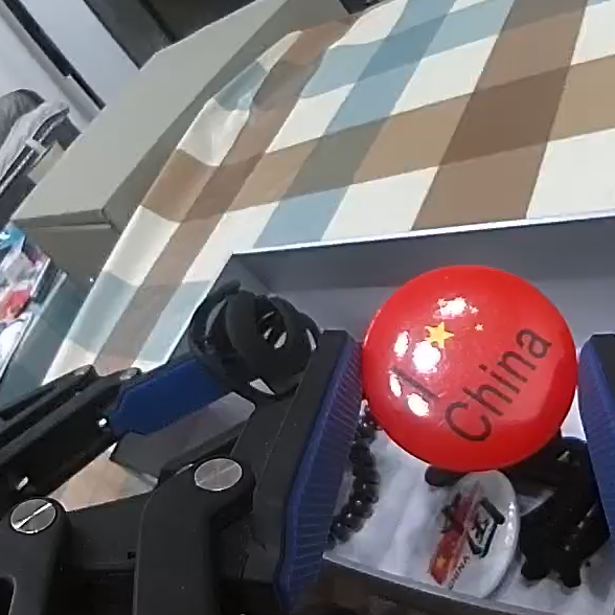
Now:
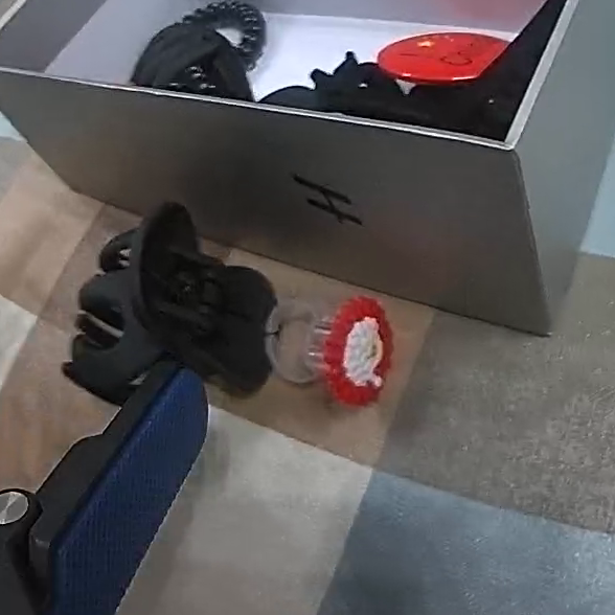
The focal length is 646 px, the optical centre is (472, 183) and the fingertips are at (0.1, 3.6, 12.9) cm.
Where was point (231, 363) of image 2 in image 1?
out of view
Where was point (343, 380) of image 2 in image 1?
out of view
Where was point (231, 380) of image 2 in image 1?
out of view
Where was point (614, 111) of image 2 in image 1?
out of view
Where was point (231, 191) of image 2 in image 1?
[393, 594]
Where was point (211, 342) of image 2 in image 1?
out of view
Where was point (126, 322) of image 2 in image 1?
out of view
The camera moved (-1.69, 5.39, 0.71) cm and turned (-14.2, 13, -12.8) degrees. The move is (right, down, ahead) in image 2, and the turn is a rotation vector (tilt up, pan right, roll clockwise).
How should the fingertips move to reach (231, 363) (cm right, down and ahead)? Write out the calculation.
In image 1: out of view, so can't triangulate
Estimated depth ≈ 13.5 cm
Right of the camera ≈ -5.4 cm
Down from the camera ≈ 4.1 cm
From the fingertips = (right, down, depth) − fingertips = (-5.4, 4.1, 13.5) − (0.1, 3.6, 12.9) = (-5.5, 0.5, 0.6) cm
Would the fingertips close on that exact spot? no
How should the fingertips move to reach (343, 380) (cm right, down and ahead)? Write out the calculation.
In image 1: out of view, so can't triangulate
Estimated depth ≈ 12.6 cm
Right of the camera ≈ -2.6 cm
Down from the camera ≈ 4.0 cm
From the fingertips = (right, down, depth) − fingertips = (-2.6, 4.0, 12.6) − (0.1, 3.6, 12.9) = (-2.7, 0.4, -0.3) cm
Would the fingertips close on that exact spot? maybe
